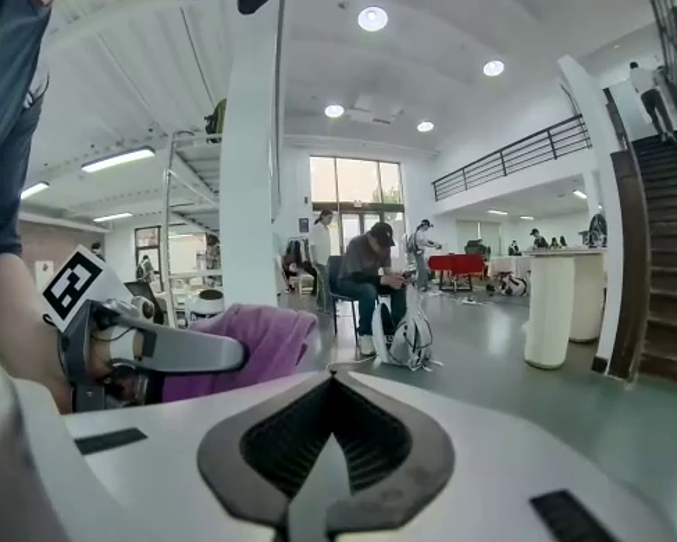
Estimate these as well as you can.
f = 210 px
[request] Give a pixel on a seated person, and its distance along the optical axis in cm.
[reply] (369, 284), 166 centimeters
